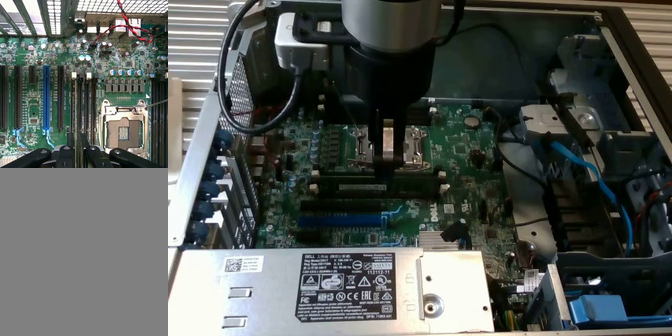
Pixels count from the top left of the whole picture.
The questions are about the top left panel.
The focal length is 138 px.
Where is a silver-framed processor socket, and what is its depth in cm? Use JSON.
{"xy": [124, 131], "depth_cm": 20.9}
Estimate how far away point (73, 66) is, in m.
0.207
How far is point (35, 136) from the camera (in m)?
0.203
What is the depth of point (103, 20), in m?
0.190
